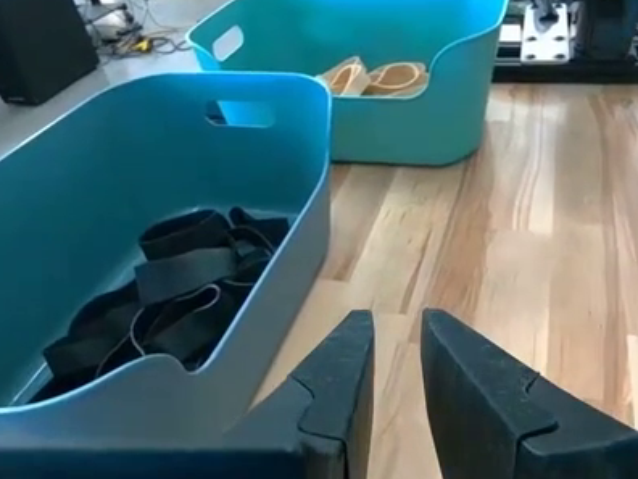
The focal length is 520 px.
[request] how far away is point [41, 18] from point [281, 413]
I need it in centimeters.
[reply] Around 364.6 cm.
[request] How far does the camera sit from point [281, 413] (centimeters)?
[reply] Its depth is about 6.4 cm.
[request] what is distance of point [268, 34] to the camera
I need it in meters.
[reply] The camera is 0.579 m from point [268, 34].
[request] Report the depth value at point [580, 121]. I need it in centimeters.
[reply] About 48.2 cm from the camera.
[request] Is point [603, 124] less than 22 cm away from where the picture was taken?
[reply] no
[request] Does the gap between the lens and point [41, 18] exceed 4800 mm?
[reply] no
